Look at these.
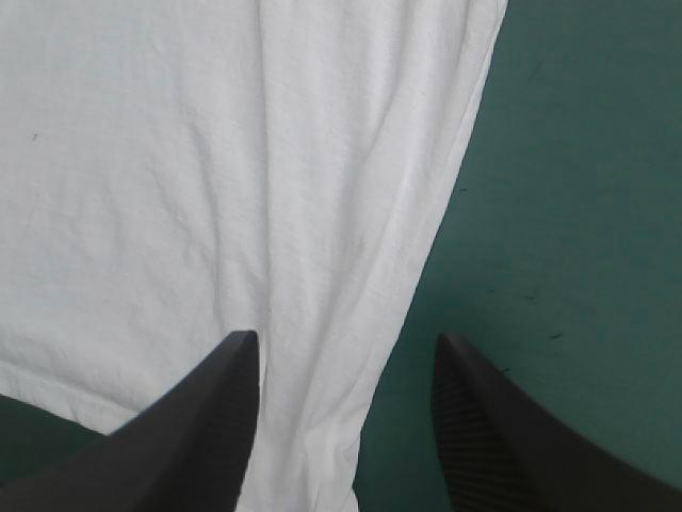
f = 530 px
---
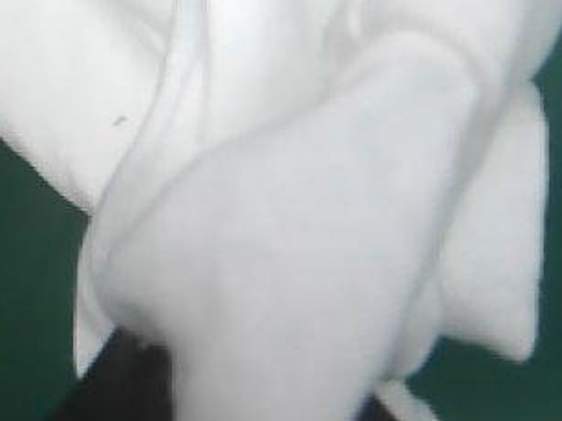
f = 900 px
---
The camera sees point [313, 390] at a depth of 9 centimeters.
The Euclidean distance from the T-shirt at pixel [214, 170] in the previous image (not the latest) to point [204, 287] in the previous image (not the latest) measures 7 centimeters.
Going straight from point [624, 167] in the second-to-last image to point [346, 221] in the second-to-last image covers 15 centimeters.
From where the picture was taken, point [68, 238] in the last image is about 36 centimeters away.
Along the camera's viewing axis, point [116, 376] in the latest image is 9 centimeters out.
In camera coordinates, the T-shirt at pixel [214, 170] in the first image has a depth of 32 centimeters.
